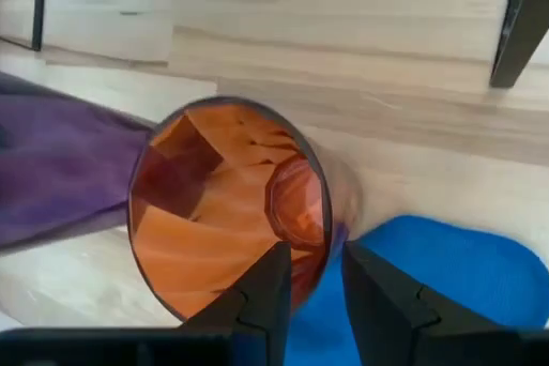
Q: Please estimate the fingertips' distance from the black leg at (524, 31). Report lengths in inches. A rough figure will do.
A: 4 inches
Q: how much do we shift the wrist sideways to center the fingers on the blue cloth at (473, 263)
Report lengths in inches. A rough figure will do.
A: 4 inches right
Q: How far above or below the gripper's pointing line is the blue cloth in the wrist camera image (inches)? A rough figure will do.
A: 2 inches down
